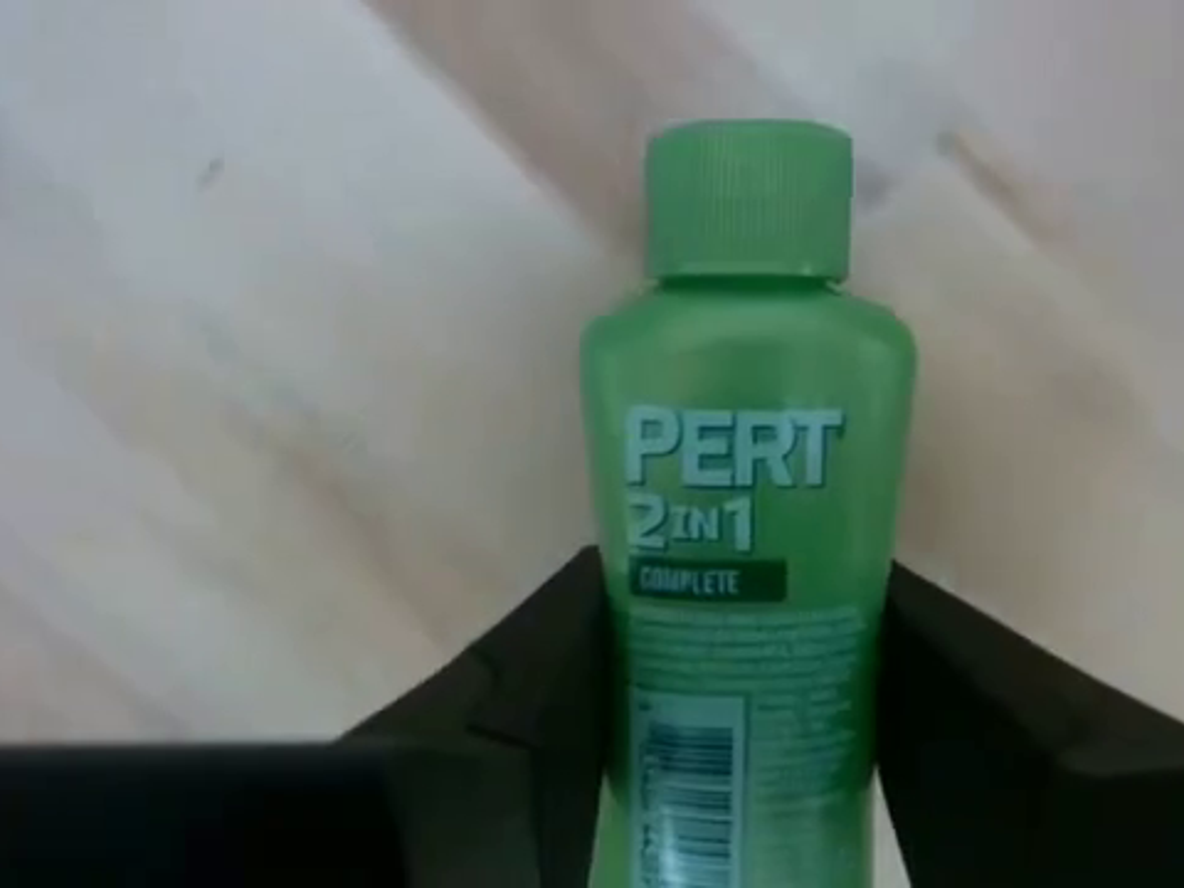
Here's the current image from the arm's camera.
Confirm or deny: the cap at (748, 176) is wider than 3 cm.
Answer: No
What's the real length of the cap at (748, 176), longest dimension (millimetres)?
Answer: 21 mm
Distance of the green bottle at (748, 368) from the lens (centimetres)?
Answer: 7.8 cm
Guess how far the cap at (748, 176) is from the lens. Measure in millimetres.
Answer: 79 mm
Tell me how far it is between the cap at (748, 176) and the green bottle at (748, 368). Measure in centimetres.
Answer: 1.9 cm
